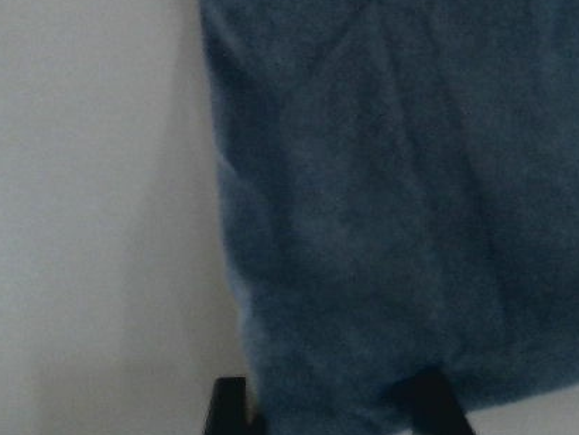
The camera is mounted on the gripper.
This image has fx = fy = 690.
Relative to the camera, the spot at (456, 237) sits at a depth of 16.6 cm.
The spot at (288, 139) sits 15.8 cm from the camera.
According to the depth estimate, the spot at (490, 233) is 16.7 cm from the camera.
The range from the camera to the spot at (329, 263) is 16.0 cm.
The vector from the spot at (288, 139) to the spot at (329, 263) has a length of 3.0 cm.
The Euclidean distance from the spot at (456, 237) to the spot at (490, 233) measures 0.9 cm.
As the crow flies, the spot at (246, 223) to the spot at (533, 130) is 7.4 cm.
